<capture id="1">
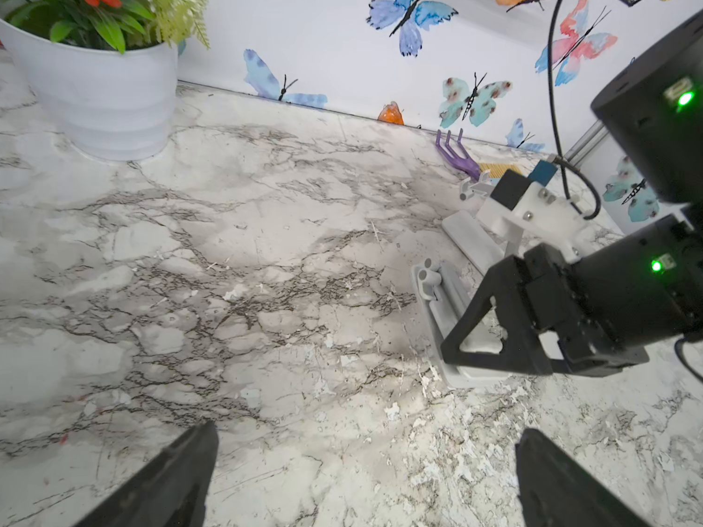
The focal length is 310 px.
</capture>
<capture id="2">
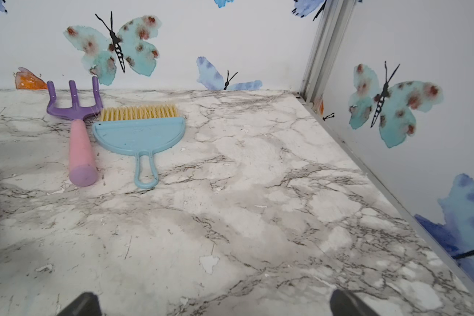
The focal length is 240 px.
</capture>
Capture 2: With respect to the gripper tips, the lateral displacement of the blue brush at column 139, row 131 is 9.5 centimetres left.
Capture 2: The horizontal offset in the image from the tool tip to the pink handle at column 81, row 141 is 14.6 centimetres left.
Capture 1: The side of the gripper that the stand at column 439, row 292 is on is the right.
